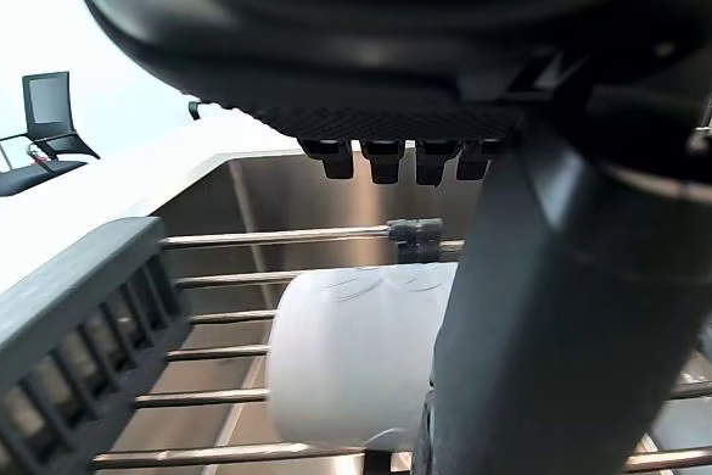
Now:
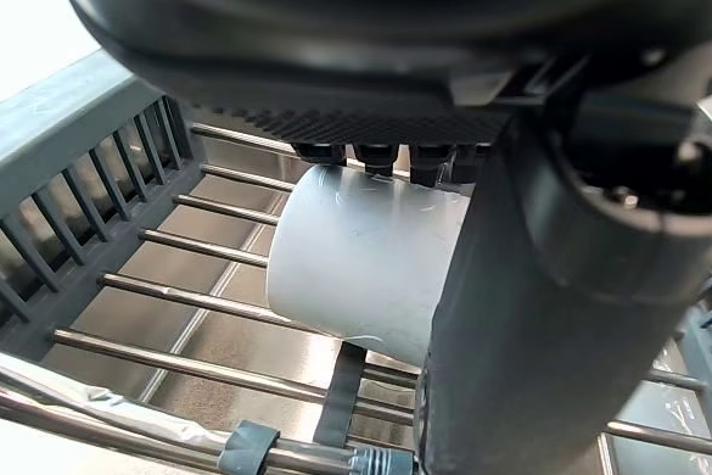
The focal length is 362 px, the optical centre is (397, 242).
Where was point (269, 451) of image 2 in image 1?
out of view
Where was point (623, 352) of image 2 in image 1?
on the gripper
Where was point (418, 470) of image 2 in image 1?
out of view
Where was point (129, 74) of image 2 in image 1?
[112, 249]
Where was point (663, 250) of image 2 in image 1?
on the gripper
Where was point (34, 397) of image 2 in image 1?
out of view
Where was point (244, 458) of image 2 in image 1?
out of view
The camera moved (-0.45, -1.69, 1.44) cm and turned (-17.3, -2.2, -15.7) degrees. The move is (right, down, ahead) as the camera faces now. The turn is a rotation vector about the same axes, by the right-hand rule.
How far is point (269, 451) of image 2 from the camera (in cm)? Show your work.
In image 1: out of view, so can't triangulate
Depth by eye: about 11.9 cm
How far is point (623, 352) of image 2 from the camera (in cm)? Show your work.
In image 1: it moves with the camera, so can't triangulate
Depth by eye: about 5.0 cm
